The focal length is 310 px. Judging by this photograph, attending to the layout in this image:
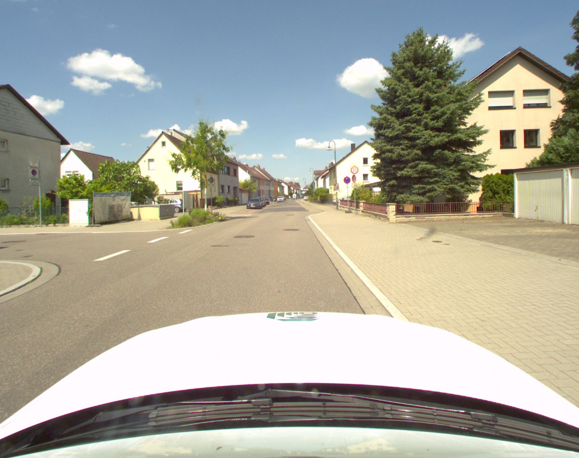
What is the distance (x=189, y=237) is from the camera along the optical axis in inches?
497

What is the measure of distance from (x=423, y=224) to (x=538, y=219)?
4929mm

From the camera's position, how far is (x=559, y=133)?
662 inches

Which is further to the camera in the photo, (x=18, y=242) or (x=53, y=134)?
(x=53, y=134)

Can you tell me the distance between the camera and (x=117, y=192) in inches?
838

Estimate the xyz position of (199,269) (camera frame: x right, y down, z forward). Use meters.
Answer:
(-1.93, 0.84, 6.78)

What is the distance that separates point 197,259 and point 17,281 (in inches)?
139

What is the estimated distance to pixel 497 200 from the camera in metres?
19.4

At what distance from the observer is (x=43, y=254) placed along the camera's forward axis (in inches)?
380

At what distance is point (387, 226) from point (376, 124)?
6618 mm

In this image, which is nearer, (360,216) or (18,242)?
(18,242)

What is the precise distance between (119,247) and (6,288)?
454cm

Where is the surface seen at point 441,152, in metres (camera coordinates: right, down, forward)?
(7.69, -3.82, 15.39)

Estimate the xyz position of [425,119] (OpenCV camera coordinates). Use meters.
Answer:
(7.00, -5.56, 15.46)

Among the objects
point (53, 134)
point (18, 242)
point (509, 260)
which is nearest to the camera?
point (509, 260)

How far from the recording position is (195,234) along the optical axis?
43.6 ft

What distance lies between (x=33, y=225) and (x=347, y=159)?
43.0m

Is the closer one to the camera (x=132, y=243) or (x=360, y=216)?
(x=132, y=243)

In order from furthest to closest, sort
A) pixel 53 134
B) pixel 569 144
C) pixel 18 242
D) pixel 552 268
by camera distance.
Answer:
pixel 53 134 → pixel 569 144 → pixel 18 242 → pixel 552 268

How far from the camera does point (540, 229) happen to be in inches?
430

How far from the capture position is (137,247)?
1027 cm

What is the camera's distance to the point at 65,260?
847 cm

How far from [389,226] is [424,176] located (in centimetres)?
431
